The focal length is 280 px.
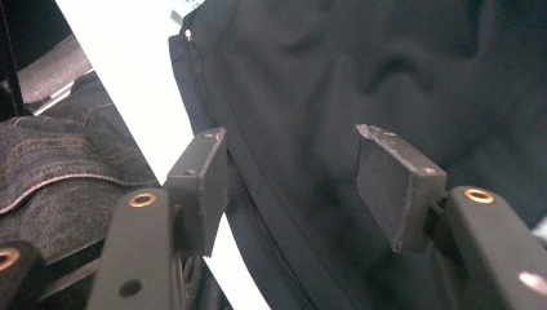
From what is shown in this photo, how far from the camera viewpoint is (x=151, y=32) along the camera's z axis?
0.771 feet

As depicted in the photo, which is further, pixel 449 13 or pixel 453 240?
pixel 449 13

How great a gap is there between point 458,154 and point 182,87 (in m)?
0.172

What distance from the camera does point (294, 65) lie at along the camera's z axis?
0.174 m

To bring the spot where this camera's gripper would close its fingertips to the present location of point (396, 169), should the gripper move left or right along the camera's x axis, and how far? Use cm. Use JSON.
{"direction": "right", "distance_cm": 2.7}

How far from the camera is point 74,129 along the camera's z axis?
243 mm

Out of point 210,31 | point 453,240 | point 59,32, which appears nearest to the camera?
point 453,240

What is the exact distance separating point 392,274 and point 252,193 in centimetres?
7.7

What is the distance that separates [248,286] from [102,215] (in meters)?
0.110

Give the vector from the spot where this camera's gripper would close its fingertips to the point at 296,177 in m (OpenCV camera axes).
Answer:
(0.003, 0.005, 0.035)

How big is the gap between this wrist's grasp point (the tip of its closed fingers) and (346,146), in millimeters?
47

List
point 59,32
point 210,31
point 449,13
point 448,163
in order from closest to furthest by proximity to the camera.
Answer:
point 448,163, point 449,13, point 210,31, point 59,32

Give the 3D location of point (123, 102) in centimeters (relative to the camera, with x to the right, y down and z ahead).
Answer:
(-11.2, -3.9, 20.8)

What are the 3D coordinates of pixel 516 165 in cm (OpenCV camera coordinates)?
(9.8, 0.5, 11.2)

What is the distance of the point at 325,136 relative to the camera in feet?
0.503

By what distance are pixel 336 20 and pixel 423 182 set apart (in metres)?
0.138

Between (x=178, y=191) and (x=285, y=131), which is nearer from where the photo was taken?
(x=178, y=191)

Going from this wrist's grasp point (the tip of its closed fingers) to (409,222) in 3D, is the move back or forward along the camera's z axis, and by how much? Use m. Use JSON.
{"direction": "back", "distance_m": 0.037}

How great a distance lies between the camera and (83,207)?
17.8cm

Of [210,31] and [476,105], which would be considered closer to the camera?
[476,105]

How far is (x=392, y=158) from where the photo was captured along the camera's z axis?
8.2 cm

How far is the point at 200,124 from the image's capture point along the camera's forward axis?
18.3 cm

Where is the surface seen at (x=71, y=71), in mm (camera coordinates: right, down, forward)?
(-907, -374, 1253)

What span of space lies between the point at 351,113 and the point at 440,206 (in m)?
0.091

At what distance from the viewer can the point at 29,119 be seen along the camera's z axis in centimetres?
25.9

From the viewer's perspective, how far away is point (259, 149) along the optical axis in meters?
0.162

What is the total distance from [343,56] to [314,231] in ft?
0.343
